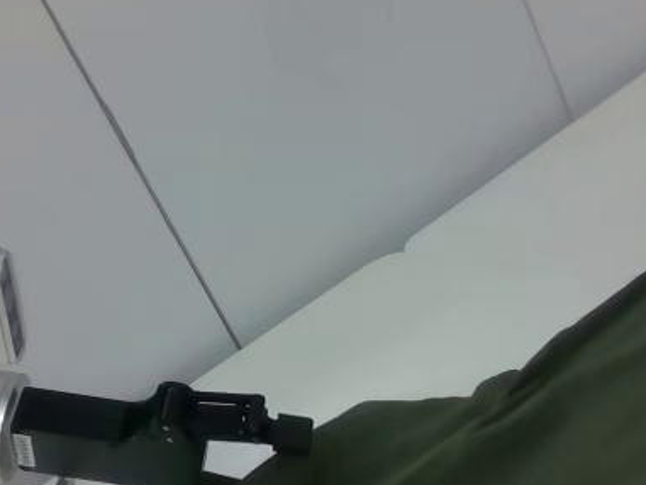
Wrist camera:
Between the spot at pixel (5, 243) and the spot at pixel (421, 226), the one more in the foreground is the spot at pixel (5, 243).
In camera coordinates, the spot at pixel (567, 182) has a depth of eight hundred fifty millimetres.
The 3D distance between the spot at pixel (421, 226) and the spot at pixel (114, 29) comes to three hundred twenty-seven millimetres.
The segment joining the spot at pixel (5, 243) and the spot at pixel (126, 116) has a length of one hundred thirty-nine millimetres.
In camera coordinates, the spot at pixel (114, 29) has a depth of eight hundred seven millimetres.
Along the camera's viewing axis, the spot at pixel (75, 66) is seven hundred ninety-eight millimetres out.
